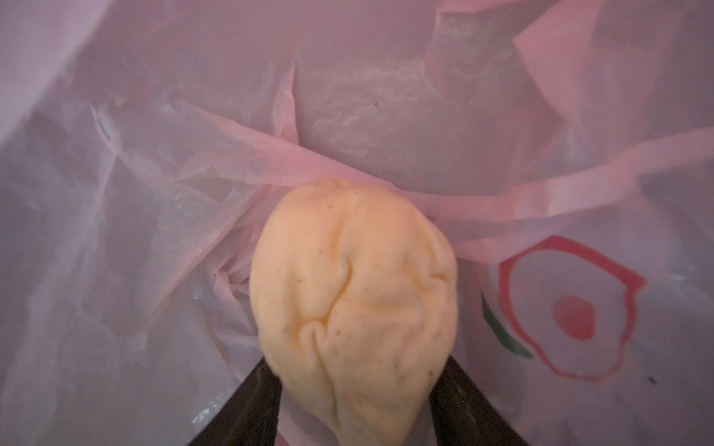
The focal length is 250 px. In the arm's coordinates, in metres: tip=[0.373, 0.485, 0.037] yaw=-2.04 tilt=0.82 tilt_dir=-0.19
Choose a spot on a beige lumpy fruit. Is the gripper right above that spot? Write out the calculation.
Beige lumpy fruit: at (353, 273)
Going straight down, the gripper lands at: (349, 360)
Error right in the picture ≈ 0.010 m
Error up in the picture ≈ 0.026 m
Picture right, in the arm's axes = (cos(yaw), sin(yaw)) = (cos(-2.04), sin(-2.04)) = (-0.452, -0.892)
Picture up, in the arm's axes = (-sin(yaw), cos(yaw)) = (0.892, -0.452)
Move = error right · picture right + error up · picture up = 0.010 · (-0.452, -0.892) + 0.026 · (0.892, -0.452) = (0.019, -0.021) m
Goal = tip + move = (0.373, 0.485) + (0.019, -0.021) = (0.392, 0.464) m
Distance to move = √(0.019² + (-0.021)²) = 0.028 m
Lined up (within 0.02 m)? 0.028 ≥ 0.02, so no
